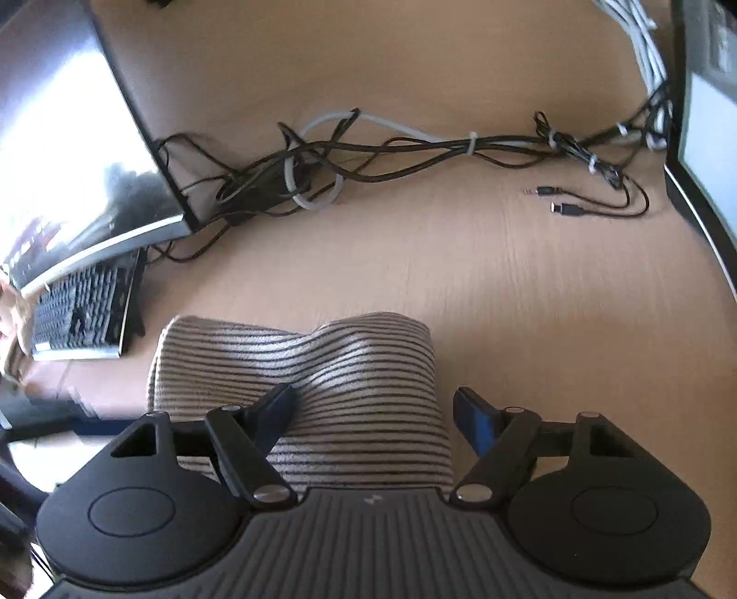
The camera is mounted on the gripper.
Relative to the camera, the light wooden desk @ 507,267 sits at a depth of 21.9 centimetres.
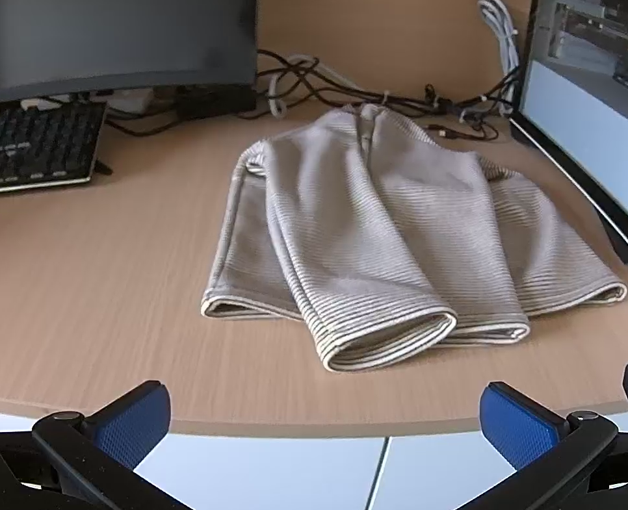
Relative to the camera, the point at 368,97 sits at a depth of 69.0 centimetres.
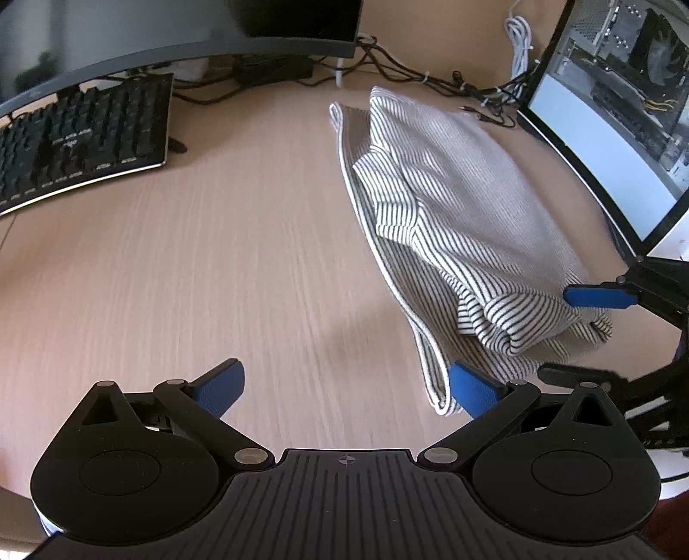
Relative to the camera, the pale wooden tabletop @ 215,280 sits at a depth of 20.3 centimetres.
